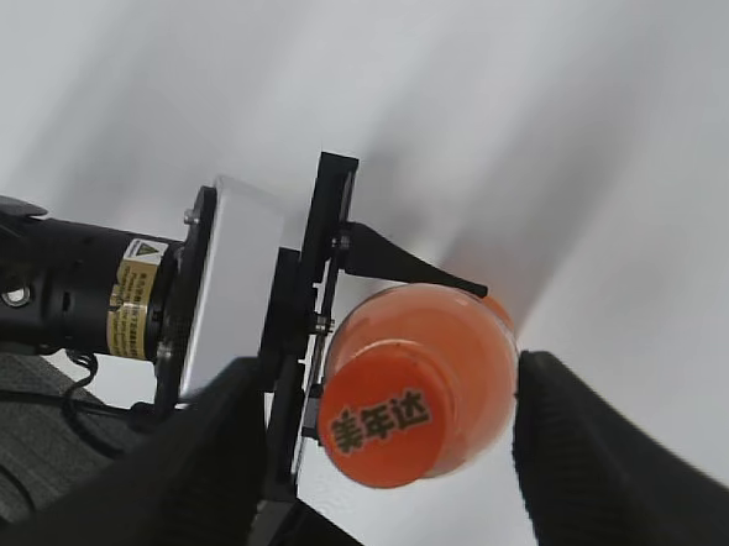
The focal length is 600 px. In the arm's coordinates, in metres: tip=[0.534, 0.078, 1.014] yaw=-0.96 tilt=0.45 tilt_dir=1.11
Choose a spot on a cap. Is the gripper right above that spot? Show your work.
Cap: at (384, 415)
Where the gripper would land: (401, 390)
Error right in the picture ≈ -0.004 m
Error up in the picture ≈ -0.006 m
Picture right, in the arm's axes = (cos(yaw), sin(yaw)) = (cos(-0.96), sin(-0.96)) = (0.574, -0.819)
Picture up, in the arm's axes = (-sin(yaw), cos(yaw)) = (0.819, 0.574)
Move = error right * picture right + error up * picture up = -0.004 * (0.574, -0.819) + (-0.006) * (0.819, 0.574) = (-0.007, 0.000) m
Goal = tip + move = (0.534, 0.078) + (-0.007, 0.000) = (0.527, 0.078) m
Distance to move = sqrt((-0.007)^2 + 0.000^2) = 0.007 m
Lined up (within 0.02 m)? 0.007 < 0.02, so yes
